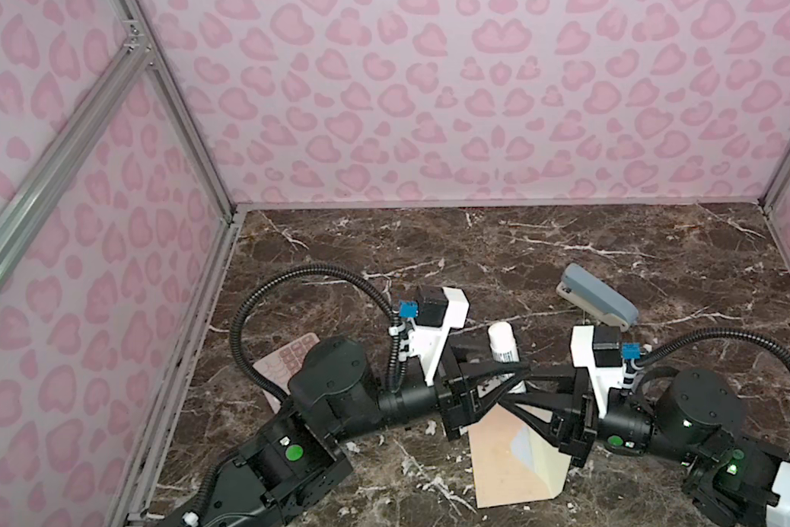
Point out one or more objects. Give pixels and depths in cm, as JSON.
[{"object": "blue grey stapler", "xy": [578, 285], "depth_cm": 103.3}]
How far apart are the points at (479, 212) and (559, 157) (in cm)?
20.5
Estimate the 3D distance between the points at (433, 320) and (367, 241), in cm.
66.6
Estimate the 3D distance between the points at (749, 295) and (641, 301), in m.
0.209
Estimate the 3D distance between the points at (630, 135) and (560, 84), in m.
0.194
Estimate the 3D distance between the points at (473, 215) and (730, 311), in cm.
53.5
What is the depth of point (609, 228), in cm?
119.0
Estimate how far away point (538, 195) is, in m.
1.264
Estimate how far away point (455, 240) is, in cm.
117.1
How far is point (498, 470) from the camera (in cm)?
86.9
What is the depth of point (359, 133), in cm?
113.1
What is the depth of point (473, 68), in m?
1.029
